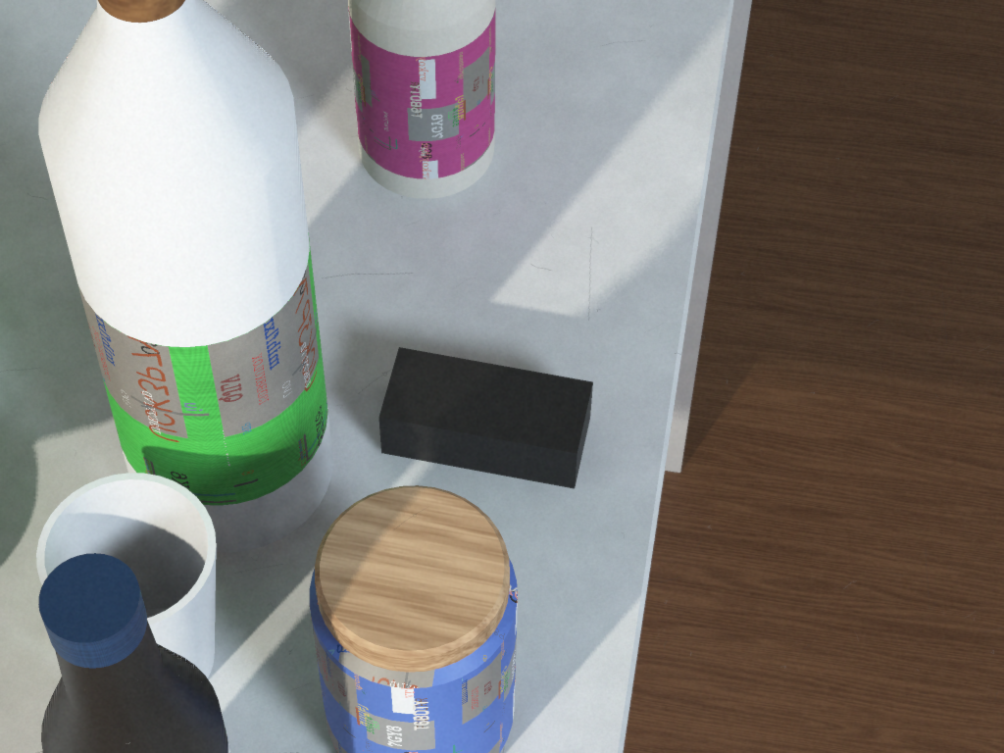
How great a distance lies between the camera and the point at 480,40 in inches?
37.18

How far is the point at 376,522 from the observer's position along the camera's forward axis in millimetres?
778

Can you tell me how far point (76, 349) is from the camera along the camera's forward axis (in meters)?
0.968

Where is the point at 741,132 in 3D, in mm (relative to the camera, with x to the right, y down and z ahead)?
(220, -223, 1970)

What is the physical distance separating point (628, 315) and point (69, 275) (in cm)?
25.8

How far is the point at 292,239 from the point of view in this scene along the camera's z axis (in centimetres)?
77.4

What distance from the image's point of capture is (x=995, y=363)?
1.832 metres

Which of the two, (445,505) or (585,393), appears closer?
(445,505)

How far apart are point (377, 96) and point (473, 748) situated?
0.307 metres

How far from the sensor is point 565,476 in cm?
92.3

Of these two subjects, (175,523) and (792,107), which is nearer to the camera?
(175,523)

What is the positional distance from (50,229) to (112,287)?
0.257 meters

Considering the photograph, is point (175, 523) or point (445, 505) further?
point (175, 523)

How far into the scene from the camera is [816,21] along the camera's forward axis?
204.7 centimetres

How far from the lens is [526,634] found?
89.1 centimetres

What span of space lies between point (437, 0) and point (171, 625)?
29.4cm

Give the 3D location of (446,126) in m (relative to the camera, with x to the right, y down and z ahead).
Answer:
(-0.025, -0.113, 0.976)

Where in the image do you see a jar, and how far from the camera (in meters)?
[415,626], 0.755 meters
